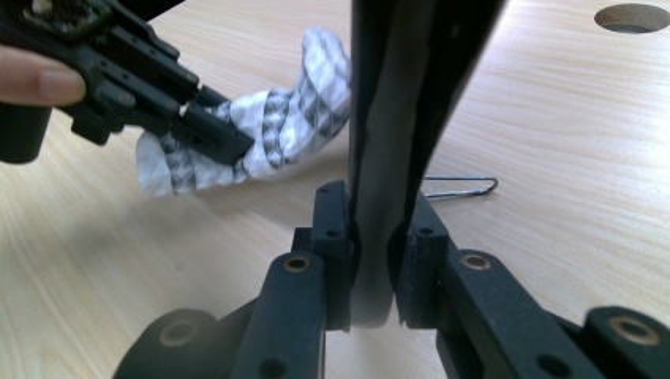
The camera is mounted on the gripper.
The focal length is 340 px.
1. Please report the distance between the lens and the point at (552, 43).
It's about 0.277 metres away.
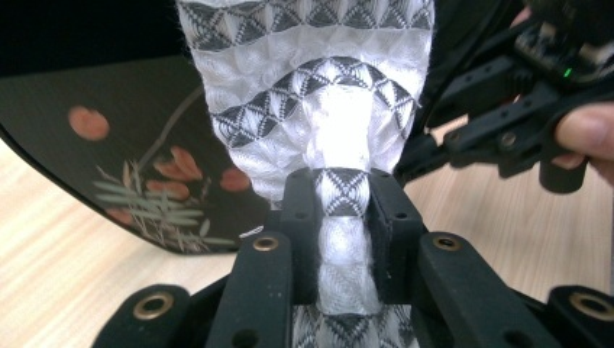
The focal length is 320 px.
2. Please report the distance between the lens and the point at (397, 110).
It's about 0.095 metres away.
